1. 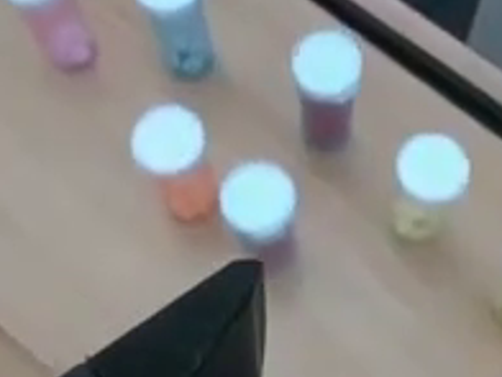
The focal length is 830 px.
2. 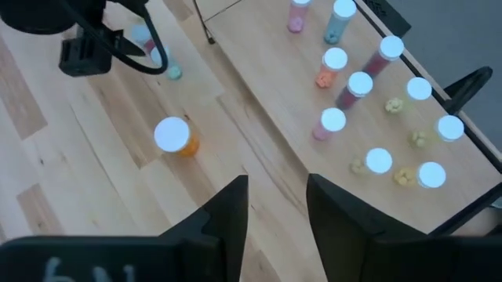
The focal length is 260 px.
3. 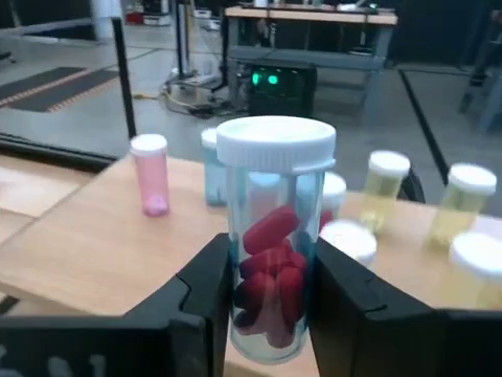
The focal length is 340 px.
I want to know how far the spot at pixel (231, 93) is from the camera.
3111 mm
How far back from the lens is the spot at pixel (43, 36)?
5018 mm
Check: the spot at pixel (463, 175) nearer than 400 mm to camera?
yep
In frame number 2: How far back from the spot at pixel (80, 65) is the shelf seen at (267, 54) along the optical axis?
102 mm
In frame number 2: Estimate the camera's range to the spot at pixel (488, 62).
1255 mm
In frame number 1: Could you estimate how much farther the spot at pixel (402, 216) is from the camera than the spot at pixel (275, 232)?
51 mm
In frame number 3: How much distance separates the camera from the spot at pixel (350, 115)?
3079 mm
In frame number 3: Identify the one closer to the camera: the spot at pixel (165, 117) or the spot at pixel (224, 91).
the spot at pixel (165, 117)
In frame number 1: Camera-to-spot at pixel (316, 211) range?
356 mm
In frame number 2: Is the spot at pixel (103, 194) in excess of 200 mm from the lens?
yep
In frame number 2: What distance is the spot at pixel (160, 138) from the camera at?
319 mm
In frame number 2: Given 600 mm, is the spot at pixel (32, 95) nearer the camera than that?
yep
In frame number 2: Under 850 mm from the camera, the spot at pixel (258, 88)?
yep
